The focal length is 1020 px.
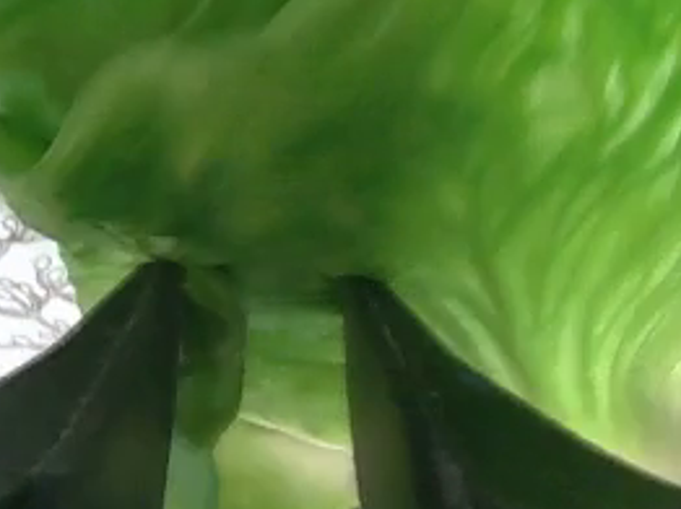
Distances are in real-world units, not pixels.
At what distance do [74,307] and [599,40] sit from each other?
183 mm

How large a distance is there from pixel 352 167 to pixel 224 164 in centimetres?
1.5

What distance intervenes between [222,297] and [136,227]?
15 mm

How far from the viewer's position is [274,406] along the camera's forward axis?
139mm

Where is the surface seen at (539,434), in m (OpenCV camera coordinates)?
(0.017, 0.015, 0.089)

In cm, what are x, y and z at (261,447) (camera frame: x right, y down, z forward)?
(-1.1, 2.6, 13.9)

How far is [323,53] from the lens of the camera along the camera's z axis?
113 millimetres

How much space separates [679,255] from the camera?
13.2 cm

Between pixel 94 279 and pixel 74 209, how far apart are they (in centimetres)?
2.0

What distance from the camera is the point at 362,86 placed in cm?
11.5

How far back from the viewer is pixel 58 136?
12.4 centimetres

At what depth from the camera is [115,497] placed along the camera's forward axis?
0.086 metres

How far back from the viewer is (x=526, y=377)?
0.135 metres

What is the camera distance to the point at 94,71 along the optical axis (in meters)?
0.123

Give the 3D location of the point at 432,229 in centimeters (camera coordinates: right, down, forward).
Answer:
(1.1, -0.3, 12.5)

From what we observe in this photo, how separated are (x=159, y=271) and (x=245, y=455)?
0.027 meters

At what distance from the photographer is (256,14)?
0.117 meters
